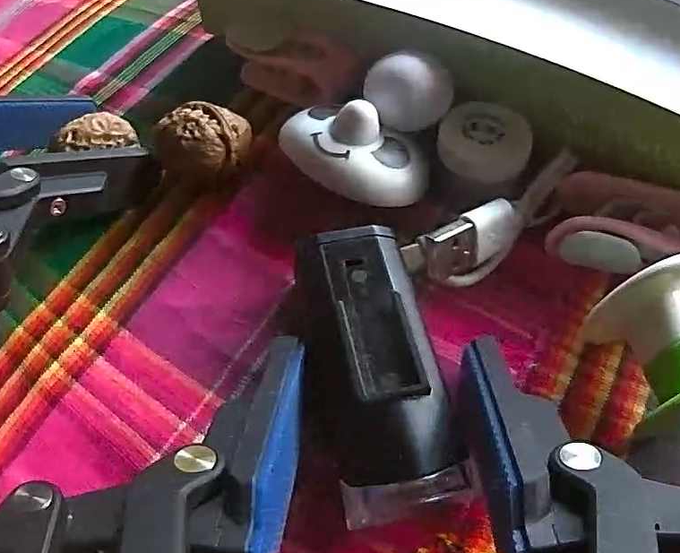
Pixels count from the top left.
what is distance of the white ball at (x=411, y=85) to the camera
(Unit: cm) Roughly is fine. 14cm
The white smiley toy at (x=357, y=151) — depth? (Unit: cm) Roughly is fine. 14cm
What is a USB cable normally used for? Charging devices or transferring data
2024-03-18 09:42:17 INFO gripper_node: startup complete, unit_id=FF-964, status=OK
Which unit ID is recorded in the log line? The unit ID recorded in the log line is FF-964.
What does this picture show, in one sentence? It shows a robotic gripper reaching around a black object on a colourful plaid cloth, with walnuts and assorted small items nearby.
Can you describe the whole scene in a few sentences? Dark gripper jaws with blue inner pads are positioned around a black device with a clear end, lying on a bright plaid cloth. Behind it are a white smiling object, a white ball, a round white item, a white USB cable and some pink items. Two walnuts sit to the left, near another dark jaw.
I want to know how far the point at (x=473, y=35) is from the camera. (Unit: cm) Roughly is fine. 14cm
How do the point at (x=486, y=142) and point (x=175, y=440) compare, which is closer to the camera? point (x=175, y=440)
